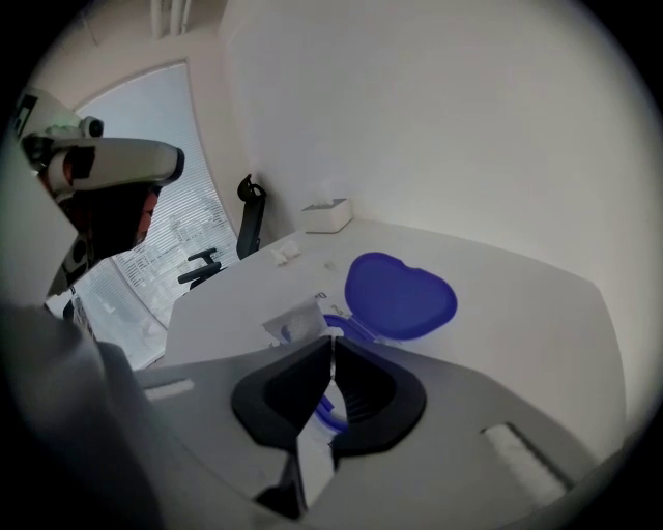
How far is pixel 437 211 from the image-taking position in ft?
0.96

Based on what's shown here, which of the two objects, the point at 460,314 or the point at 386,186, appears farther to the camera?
the point at 386,186

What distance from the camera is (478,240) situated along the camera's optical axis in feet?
0.81

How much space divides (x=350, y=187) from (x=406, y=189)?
0.579 ft

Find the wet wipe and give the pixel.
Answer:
(317, 471)

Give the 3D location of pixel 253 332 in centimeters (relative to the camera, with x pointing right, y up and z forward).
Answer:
(-11.2, -9.7, 19.3)

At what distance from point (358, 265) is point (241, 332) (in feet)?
0.62

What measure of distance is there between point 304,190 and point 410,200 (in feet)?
1.50

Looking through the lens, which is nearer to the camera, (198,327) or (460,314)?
(460,314)

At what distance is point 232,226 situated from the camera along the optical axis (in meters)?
1.13

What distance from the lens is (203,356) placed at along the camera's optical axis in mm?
164

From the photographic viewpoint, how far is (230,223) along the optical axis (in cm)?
111.8

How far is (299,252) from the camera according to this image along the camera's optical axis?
1.212 feet

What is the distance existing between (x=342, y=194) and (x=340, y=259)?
10.90 inches

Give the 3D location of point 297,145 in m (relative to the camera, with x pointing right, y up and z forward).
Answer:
(-0.135, 0.445, 0.500)

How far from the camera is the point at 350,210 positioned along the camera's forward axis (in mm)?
480

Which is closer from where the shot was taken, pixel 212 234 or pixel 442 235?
pixel 442 235

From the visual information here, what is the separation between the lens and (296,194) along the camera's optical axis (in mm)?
676
